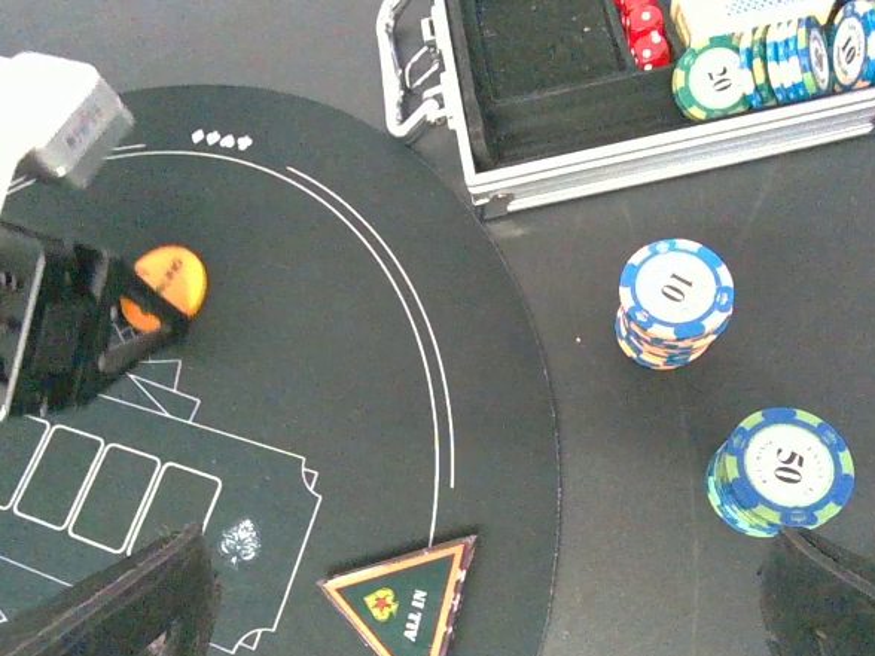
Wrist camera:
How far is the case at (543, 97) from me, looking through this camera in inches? 11.4
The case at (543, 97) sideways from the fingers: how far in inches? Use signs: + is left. -1.2
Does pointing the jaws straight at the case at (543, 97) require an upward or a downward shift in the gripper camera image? up
